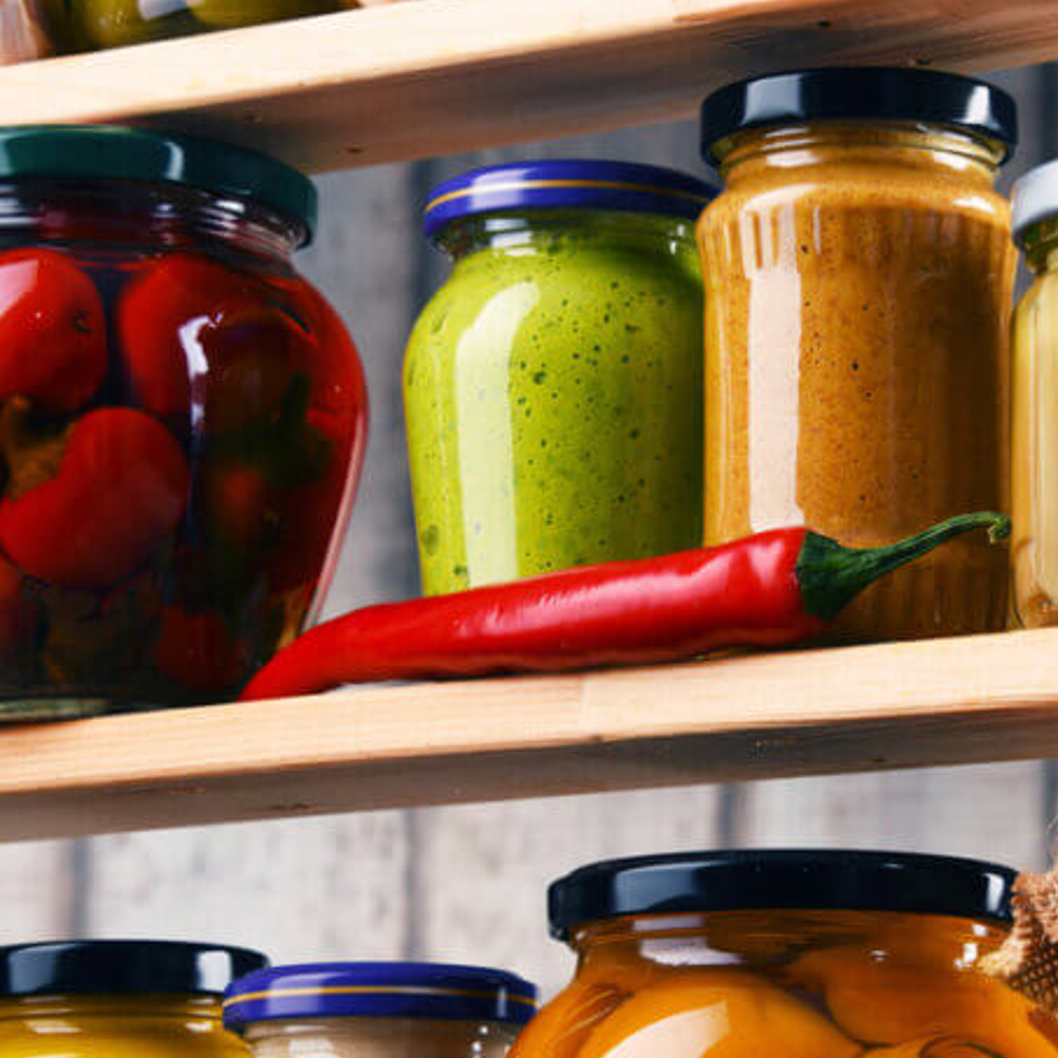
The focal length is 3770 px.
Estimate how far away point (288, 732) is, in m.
0.826
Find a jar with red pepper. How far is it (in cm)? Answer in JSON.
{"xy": [80, 426], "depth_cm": 83.8}
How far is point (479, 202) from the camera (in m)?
0.863
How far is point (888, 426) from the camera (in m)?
0.800
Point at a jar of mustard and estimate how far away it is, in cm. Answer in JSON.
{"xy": [862, 328], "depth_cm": 79.9}
